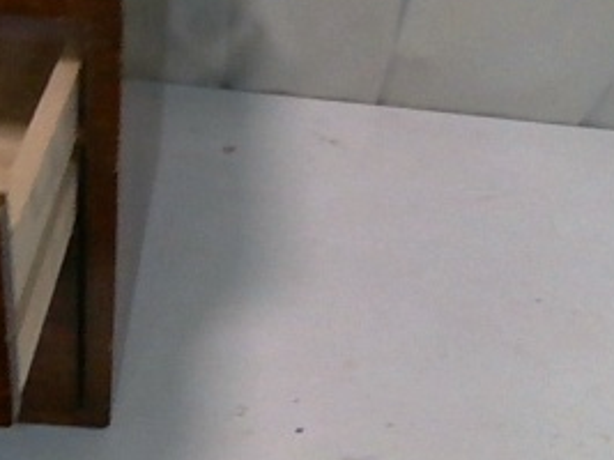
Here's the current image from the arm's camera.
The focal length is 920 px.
Input: Who's farther from the camera here, the point at (x=389, y=17) or the point at (x=254, y=424)?
a. the point at (x=254, y=424)
b. the point at (x=389, y=17)
Output: b
Input: Which has more distance from the camera: the point at (x=559, y=162) or the point at (x=83, y=203)?
a. the point at (x=559, y=162)
b. the point at (x=83, y=203)
Output: a
Input: What's the camera's distance to the point at (x=44, y=106)?
a. 15cm
b. 29cm
c. 8cm
d. 4cm
Output: b
Input: Distance from camera to the point at (x=348, y=83): does it exceed 100cm?
a. No
b. Yes
Output: a
